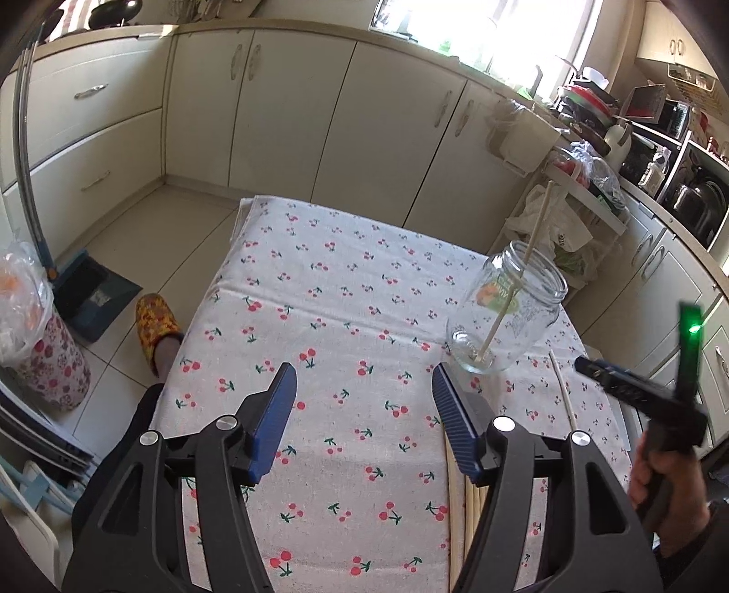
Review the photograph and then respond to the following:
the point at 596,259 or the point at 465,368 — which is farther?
the point at 596,259

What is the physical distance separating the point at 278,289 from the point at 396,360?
0.12 m

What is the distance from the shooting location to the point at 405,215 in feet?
3.38

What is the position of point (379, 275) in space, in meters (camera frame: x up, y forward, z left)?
(0.024, 0.316, -0.019)

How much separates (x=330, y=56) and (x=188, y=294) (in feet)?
2.85

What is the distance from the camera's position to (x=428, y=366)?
24.6 cm

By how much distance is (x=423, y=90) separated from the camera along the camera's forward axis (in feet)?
2.31

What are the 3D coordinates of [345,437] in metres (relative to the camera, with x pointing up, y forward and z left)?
(-0.097, 0.177, 0.012)

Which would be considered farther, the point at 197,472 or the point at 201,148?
the point at 201,148

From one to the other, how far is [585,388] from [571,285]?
28.91 inches

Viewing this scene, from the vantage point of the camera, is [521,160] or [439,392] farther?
[521,160]

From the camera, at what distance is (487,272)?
0.719ft

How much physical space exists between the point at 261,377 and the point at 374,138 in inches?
35.18

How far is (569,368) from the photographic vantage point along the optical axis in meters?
0.30

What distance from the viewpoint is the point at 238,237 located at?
0.30 meters

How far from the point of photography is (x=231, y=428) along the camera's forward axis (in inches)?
2.78

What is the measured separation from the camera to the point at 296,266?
0.28 metres

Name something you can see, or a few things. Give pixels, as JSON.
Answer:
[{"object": "glass jar", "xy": [508, 310]}]
